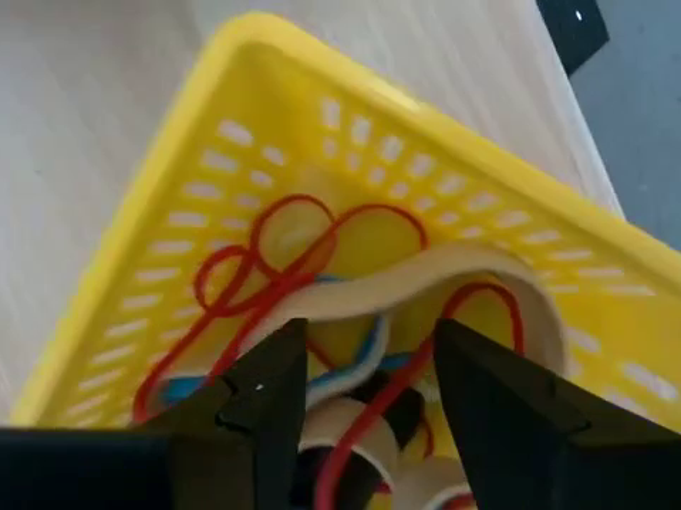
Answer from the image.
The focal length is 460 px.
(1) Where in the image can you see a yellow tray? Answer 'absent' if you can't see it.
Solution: 174,213
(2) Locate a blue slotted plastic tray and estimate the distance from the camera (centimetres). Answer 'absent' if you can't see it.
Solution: absent
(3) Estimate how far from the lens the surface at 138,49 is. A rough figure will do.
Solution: About 14 centimetres.
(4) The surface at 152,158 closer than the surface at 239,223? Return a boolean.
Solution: True
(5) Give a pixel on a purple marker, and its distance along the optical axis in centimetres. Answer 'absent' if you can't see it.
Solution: absent
